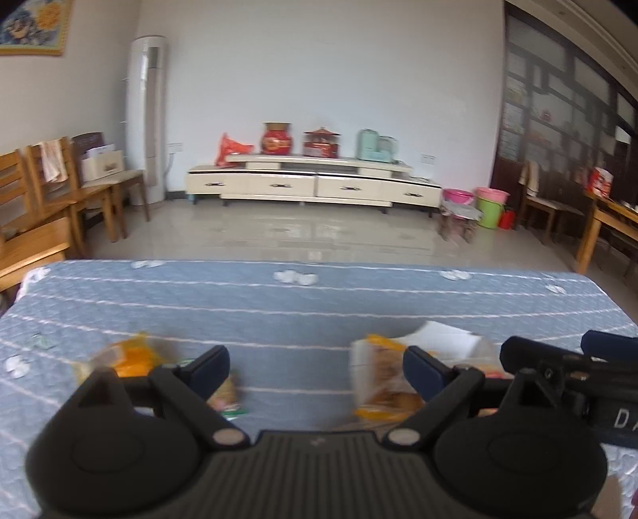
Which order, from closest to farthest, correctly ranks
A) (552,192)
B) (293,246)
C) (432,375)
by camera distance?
1. (432,375)
2. (293,246)
3. (552,192)

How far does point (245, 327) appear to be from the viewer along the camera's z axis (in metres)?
0.341

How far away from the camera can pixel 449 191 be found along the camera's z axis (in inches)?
98.05

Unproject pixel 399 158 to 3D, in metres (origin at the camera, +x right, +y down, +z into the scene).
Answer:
(0.745, -1.104, 2.492)

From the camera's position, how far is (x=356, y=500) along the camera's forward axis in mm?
39

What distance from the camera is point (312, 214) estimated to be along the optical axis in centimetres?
239.5

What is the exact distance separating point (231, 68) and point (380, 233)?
6.299 ft

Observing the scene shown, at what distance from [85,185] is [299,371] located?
2.074 meters

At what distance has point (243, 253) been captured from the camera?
5.593 ft

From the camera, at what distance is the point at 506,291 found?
45.3cm

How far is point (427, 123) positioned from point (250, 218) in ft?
5.890

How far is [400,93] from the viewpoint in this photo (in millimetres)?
2194

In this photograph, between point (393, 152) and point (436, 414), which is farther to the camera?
point (393, 152)

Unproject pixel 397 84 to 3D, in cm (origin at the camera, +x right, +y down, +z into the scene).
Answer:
(70.4, -172.6, 215.0)

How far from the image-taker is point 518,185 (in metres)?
2.492

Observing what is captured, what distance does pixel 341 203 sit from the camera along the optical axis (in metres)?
2.588

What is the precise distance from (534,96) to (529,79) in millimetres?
196

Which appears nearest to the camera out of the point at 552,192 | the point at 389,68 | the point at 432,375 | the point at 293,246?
the point at 432,375

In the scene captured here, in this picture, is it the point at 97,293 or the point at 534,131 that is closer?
the point at 97,293

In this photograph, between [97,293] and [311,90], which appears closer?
[97,293]

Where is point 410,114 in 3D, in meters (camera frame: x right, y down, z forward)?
(0.827, -1.481, 2.292)

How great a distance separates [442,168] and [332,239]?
1.454 m

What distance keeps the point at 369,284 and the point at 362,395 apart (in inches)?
8.31
